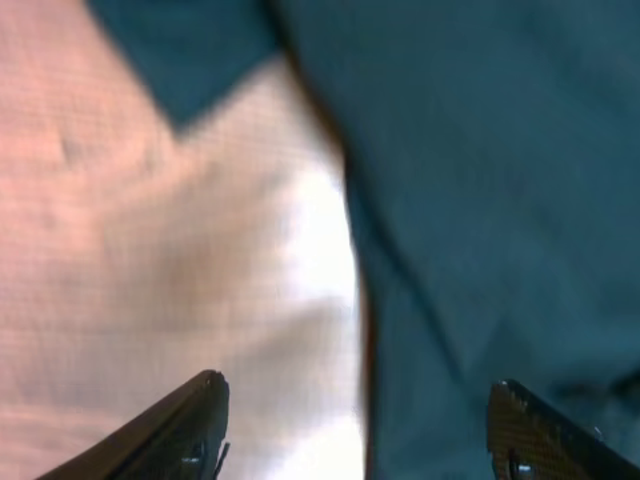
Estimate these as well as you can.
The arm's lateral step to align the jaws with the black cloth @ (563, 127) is one hundred thirteen millimetres to the right.
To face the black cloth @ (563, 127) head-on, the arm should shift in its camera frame up.
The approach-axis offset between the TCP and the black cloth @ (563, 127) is one hundred seventy-three millimetres.
